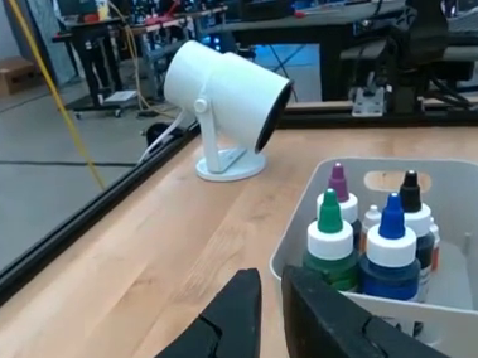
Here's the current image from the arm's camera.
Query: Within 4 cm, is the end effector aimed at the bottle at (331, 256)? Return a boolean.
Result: false
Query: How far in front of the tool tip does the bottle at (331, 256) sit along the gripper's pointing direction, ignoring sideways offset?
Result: 12.1 cm
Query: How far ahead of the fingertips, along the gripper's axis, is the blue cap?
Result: 12.1 cm
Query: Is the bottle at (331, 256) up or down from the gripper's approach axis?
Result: down
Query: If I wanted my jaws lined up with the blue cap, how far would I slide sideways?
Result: right 8.4 cm
